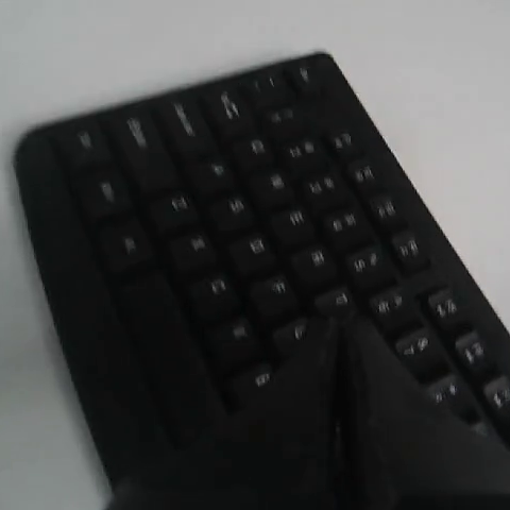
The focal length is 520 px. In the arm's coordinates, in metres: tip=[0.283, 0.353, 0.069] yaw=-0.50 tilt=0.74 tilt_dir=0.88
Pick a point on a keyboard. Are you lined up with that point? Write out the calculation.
Keyboard: pixel (209, 215)
Where the gripper would land if it went straight down: (292, 400)
Error right in the picture ≈ -0.037 m
Error up in the picture ≈ 0.066 m
Picture right, in the arm's axes = (cos(yaw), sin(yaw)) = (cos(-0.50), sin(-0.50)) = (0.878, -0.479)
Picture up, in the arm's axes = (-sin(yaw), cos(yaw)) = (0.479, 0.878)
Move = error right × picture right + error up × picture up = -0.037 × (0.878, -0.479) + 0.066 × (0.479, 0.878) = (-0.001, 0.076) m
New position = tip + move = (0.283, 0.353) + (-0.001, 0.076) = (0.282, 0.429) m
Distance to move = √((-0.001)² + 0.076²) = 0.076 m
Lined up (within 0.02 m)? 0.076 ≥ 0.02, so no
